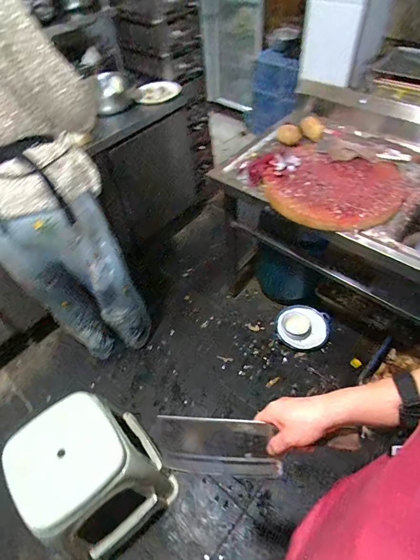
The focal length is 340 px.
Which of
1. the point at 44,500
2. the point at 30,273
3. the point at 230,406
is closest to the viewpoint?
the point at 44,500

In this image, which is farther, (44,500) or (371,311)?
(371,311)

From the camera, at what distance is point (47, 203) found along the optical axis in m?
0.904

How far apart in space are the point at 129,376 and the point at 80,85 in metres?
1.161

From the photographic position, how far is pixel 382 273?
3.239ft

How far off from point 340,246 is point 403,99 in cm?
54.3

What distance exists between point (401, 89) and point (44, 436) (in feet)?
4.882

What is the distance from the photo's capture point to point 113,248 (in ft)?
3.895

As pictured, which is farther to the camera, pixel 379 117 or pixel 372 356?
pixel 372 356

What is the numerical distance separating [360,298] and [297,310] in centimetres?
28.9

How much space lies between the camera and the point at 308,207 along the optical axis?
3.198ft

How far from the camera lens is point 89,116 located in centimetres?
103.4

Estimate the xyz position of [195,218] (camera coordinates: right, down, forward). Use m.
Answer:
(-0.078, -0.338, 1.894)

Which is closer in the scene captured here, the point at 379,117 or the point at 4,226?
the point at 4,226

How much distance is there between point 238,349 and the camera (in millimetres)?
1604

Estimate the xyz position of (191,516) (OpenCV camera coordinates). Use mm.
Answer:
(-66, 835, 1210)

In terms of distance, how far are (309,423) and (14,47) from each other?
956 millimetres

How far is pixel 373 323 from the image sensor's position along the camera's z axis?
159.9 cm

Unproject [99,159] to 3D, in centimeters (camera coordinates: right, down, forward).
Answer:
(-51.6, -56.2, 159.7)

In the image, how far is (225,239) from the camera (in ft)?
5.749

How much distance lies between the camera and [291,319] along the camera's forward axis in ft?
5.360

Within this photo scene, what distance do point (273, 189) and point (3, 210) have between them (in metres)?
0.760

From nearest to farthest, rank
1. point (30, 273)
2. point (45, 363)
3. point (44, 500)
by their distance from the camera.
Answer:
point (44, 500), point (30, 273), point (45, 363)
